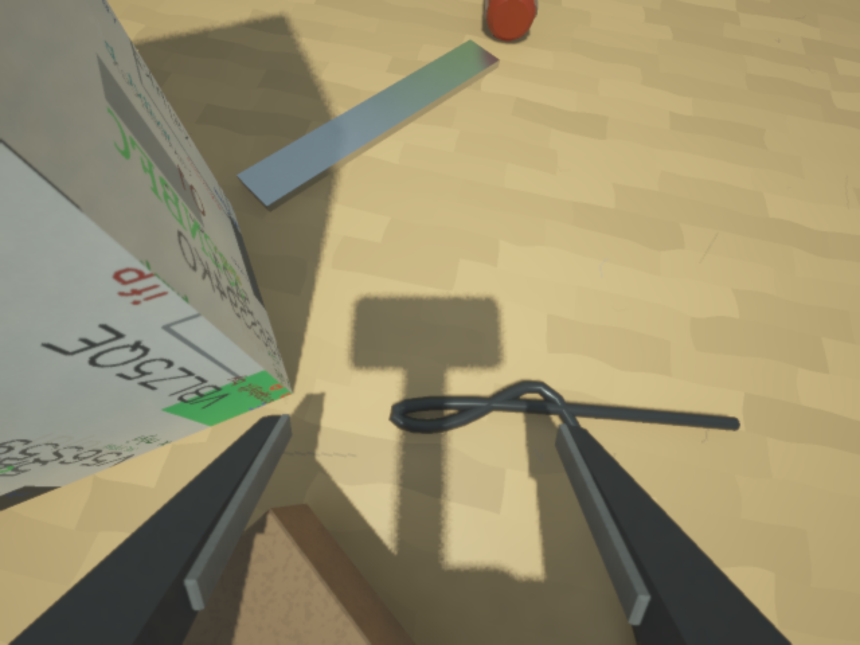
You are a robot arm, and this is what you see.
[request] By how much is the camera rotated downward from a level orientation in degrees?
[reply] 67
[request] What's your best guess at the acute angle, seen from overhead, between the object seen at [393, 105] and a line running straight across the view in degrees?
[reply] 44
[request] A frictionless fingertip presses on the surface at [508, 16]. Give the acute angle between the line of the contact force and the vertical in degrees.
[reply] 90
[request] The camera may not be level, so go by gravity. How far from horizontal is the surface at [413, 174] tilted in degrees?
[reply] 0
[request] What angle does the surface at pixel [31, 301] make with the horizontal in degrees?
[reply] 90
